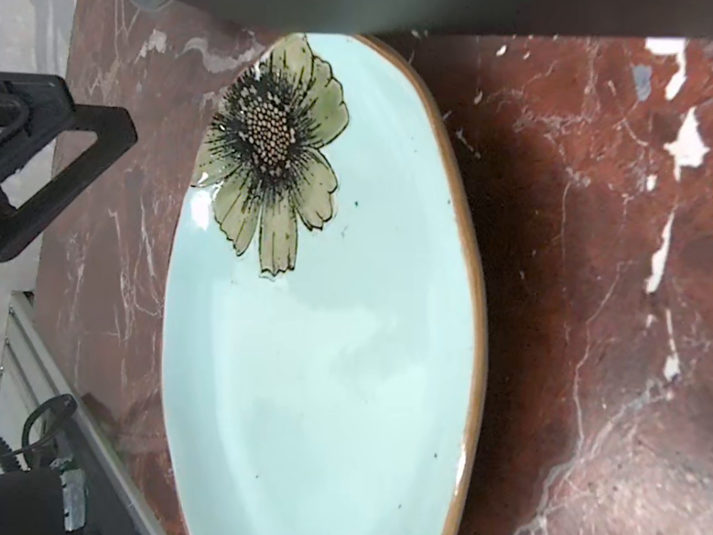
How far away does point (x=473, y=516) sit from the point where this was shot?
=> 7 inches.
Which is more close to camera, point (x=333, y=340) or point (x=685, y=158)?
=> Point (x=685, y=158) sits closer.
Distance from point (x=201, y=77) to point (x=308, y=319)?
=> approx 7 inches
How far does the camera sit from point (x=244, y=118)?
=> About 11 inches from the camera.
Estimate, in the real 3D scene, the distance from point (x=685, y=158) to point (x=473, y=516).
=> 4 inches or so.
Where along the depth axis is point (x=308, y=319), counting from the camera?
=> It's 9 inches away.
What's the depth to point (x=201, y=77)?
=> Point (x=201, y=77) sits about 14 inches away.
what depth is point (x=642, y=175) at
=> Around 5 inches.
